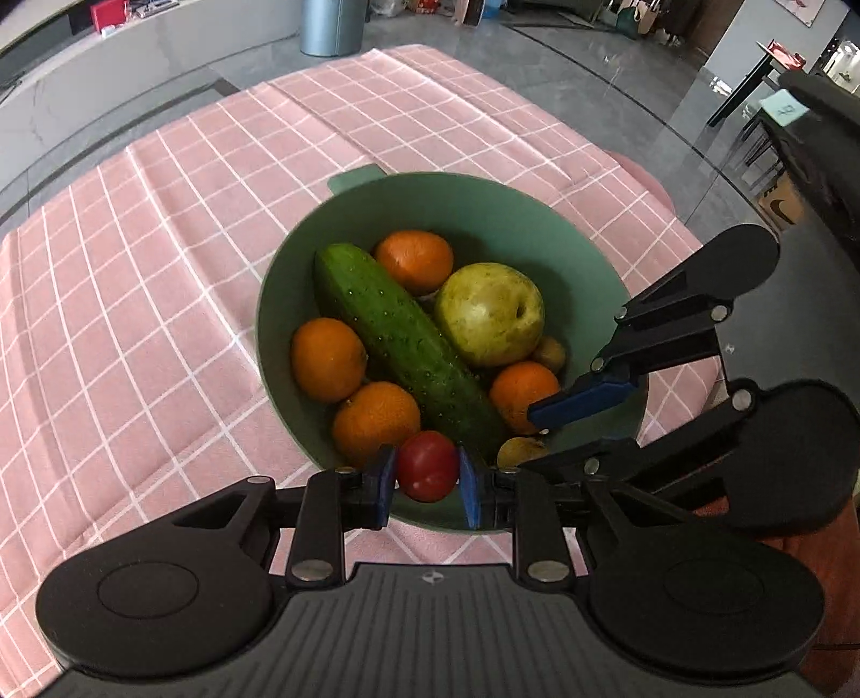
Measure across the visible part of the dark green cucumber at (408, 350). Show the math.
True span ≈ 14.3 cm
Edges: (322, 250), (496, 453)
Apparent span = √((496 - 322)² + (453 - 250)²) = 267 px
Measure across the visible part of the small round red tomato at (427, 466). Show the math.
True span ≈ 2.8 cm
Edges: (427, 430), (427, 502)
Apparent span = 502 - 430 = 72 px
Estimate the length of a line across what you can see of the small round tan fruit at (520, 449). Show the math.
True span ≈ 2.5 cm
Edges: (497, 460), (540, 441)
Apparent span = √((540 - 497)² + (460 - 441)²) = 47 px
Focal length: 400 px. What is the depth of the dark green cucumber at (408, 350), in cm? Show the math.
Distance from the camera = focal length · true span / apparent span = 400 · 14.3 / 267 = 21.4 cm
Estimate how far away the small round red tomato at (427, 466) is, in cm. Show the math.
Distance from the camera = focal length · true span / apparent span = 400 · 2.8 / 72 = 15.6 cm
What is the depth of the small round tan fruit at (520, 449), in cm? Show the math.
Distance from the camera = focal length · true span / apparent span = 400 · 2.5 / 47 = 21.3 cm
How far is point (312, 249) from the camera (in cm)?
19.6
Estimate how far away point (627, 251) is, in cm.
34.3
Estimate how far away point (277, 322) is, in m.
0.176
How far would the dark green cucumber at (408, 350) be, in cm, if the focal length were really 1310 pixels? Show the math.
Distance from the camera = focal length · true span / apparent span = 1310 · 14.3 / 267 = 70.2 cm
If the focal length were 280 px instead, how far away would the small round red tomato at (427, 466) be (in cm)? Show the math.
Distance from the camera = focal length · true span / apparent span = 280 · 2.8 / 72 = 10.9 cm
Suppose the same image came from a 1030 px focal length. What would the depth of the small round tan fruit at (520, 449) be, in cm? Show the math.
Distance from the camera = focal length · true span / apparent span = 1030 · 2.5 / 47 = 54.8 cm
